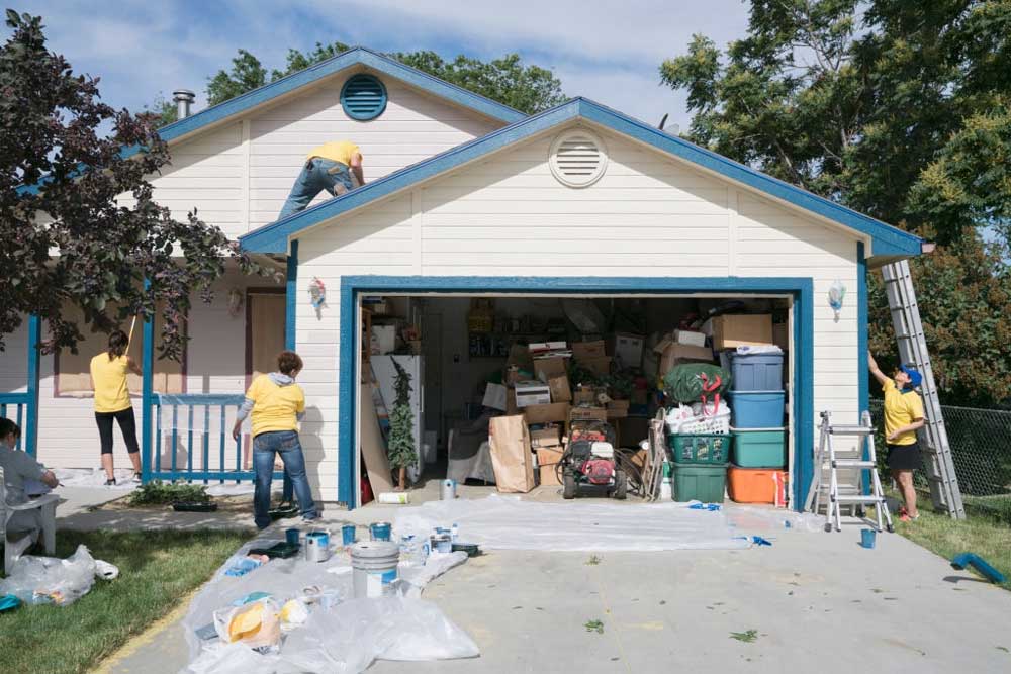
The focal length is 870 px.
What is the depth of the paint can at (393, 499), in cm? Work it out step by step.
Endpoints: (377, 498), (409, 498)
True size ≈ 36.3 cm
Size in pixels = 409 - 377 = 32 px
Distance from the camera = focal length · true size / size in pixels = 870 · 36.3 / 32 = 986.9 cm
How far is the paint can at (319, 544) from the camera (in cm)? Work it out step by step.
Endpoints: (317, 530), (317, 562)
True size ≈ 25.4 cm
Size in pixels = 562 - 530 = 32 px
Distance from the camera = focal length · true size / size in pixels = 870 · 25.4 / 32 = 690.6 cm
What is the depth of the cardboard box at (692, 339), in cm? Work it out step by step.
Endpoints: (674, 335), (705, 339)
True size ≈ 39.2 cm
Size in pixels = √((705 - 674)² + (339 - 335)²) = 31 px
Distance from the camera = focal length · true size / size in pixels = 870 · 39.2 / 31 = 1100.1 cm
